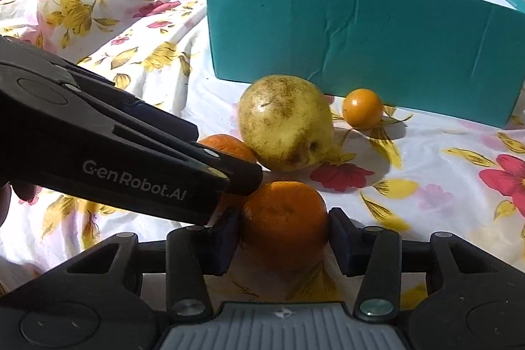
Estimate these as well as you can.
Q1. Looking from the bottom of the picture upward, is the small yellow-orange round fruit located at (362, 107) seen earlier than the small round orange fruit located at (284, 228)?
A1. no

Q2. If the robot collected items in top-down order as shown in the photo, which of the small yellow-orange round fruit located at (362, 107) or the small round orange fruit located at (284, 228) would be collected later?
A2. the small round orange fruit

